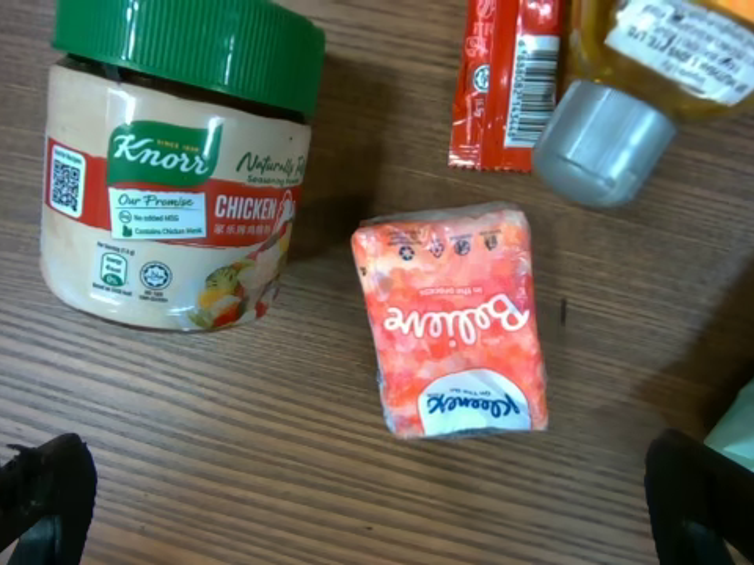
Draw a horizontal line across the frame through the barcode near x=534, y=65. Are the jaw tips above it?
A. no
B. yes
A. no

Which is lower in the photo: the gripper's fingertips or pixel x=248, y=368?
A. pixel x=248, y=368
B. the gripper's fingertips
B. the gripper's fingertips

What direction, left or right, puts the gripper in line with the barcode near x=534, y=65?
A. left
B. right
B. right

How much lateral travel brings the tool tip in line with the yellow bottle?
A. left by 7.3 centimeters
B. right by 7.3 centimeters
B. right by 7.3 centimeters

